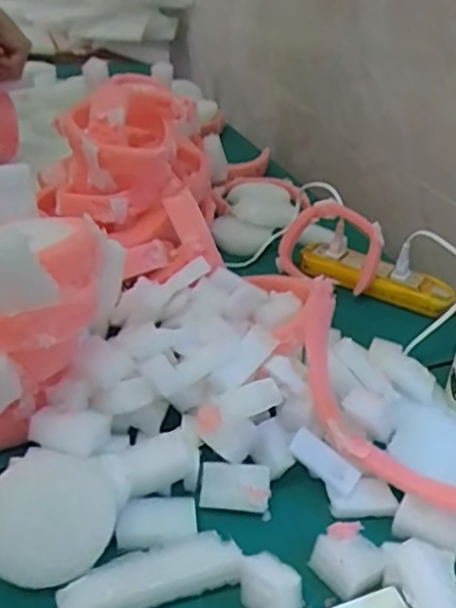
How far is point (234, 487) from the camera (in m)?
0.477
